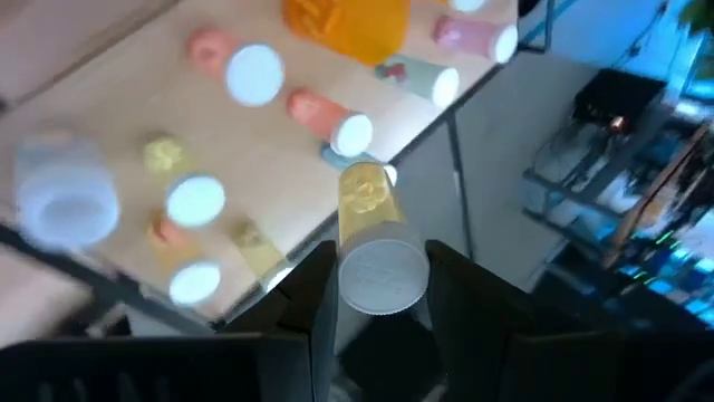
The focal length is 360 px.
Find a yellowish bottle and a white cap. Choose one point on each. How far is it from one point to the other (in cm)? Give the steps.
Yellowish bottle: pixel (383, 256), depth: about 9.4 cm
White cap: pixel (253, 68), depth: about 15.6 cm
Offset across the image: about 8.7 cm
Depth offset = 15.6 - 9.4 = 6.2 cm
Total distance = sqrt(offset across the image^2 + depth offset^2) = sqrt(8.7^2 + 6.2^2) = 10.7 cm
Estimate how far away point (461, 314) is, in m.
0.077
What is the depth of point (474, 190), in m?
2.713
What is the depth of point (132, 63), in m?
0.179
